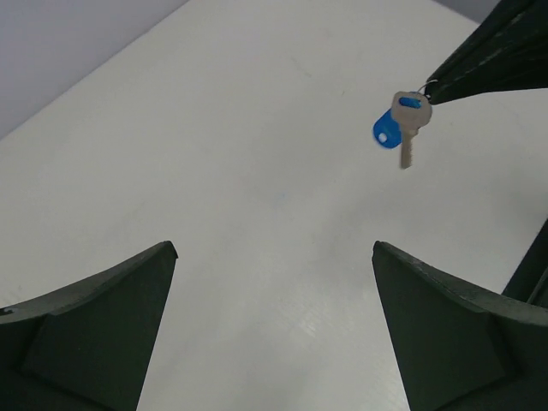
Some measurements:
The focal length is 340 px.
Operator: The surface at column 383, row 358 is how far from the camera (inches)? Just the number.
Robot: 15.8
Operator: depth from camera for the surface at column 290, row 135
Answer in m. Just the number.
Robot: 0.520
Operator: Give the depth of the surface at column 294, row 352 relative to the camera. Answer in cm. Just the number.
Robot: 40.6
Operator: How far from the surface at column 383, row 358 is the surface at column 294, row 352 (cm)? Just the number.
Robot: 10.8
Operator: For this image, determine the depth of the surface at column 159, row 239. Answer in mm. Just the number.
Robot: 461
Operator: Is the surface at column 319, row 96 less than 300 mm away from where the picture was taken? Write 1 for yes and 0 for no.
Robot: 0
